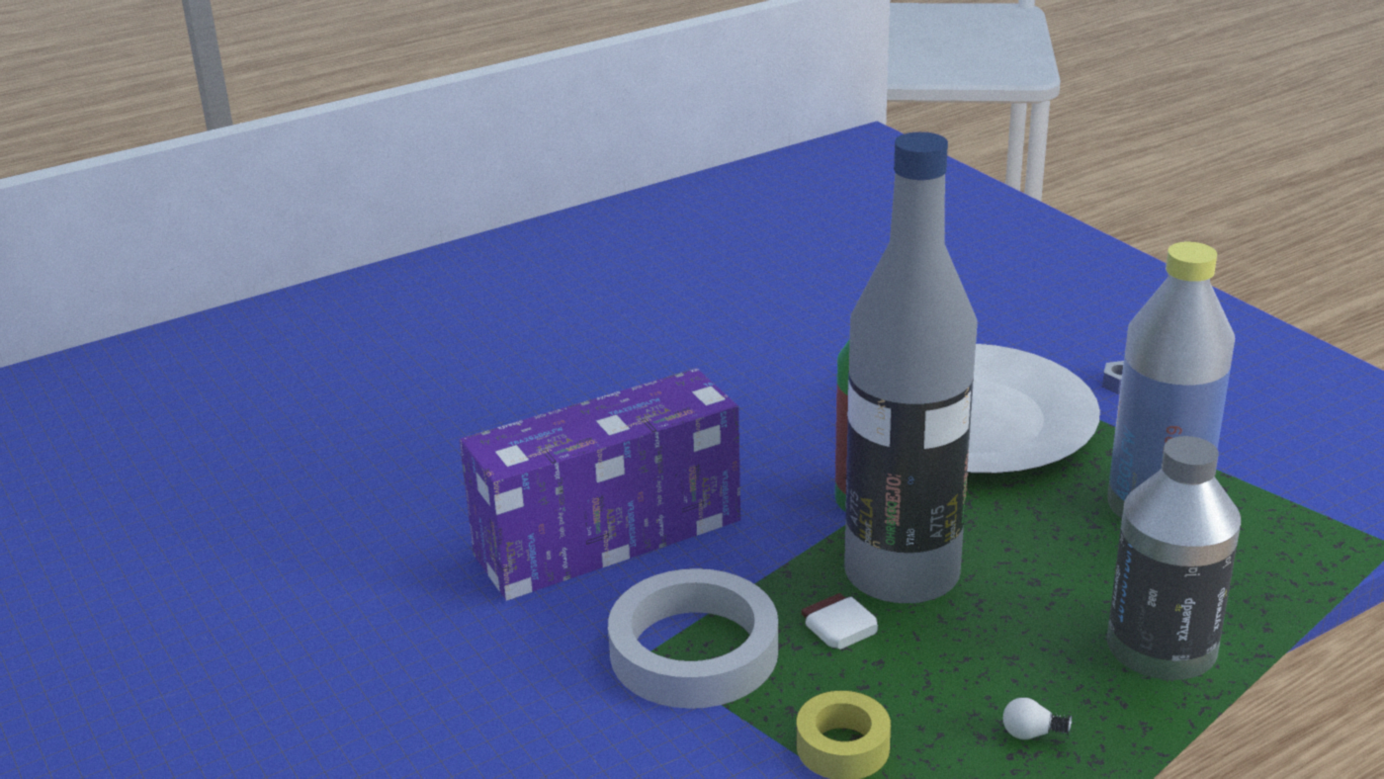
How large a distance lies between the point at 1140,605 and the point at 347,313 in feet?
2.437

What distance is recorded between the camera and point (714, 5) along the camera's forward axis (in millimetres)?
4437

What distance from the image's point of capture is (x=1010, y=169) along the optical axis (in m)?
3.075

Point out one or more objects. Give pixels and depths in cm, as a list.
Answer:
- bottle (1173,565): 94.3 cm
- box (601,481): 106.2 cm

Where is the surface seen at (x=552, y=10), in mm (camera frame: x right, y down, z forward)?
(-378, -1024, 4442)

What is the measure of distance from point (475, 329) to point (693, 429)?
0.364 m

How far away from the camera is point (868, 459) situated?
3.318ft

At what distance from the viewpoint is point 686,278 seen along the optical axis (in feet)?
4.771

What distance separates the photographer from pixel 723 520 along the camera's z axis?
112.9 centimetres

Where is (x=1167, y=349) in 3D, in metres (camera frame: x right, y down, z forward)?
(0.303, -0.025, 1.046)

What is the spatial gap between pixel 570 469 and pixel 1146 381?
0.376 meters

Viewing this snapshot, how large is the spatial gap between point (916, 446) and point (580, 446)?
0.215 meters

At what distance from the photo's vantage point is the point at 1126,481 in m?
1.110

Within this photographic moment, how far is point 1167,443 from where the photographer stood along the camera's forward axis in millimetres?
946

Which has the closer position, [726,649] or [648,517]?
[726,649]

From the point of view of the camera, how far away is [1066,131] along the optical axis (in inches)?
142.14

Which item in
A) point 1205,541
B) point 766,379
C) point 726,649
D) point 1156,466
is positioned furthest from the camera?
point 766,379
